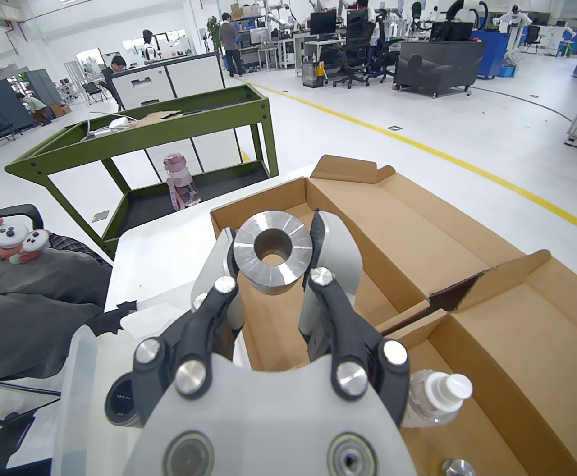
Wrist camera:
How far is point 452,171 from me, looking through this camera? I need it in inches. approx. 59.4 in
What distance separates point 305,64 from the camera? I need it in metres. approx. 3.858 m
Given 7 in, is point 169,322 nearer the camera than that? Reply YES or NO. NO
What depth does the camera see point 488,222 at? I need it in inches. approx. 43.9 in
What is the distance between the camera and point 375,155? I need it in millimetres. approx. 1810 mm
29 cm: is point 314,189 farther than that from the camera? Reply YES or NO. YES
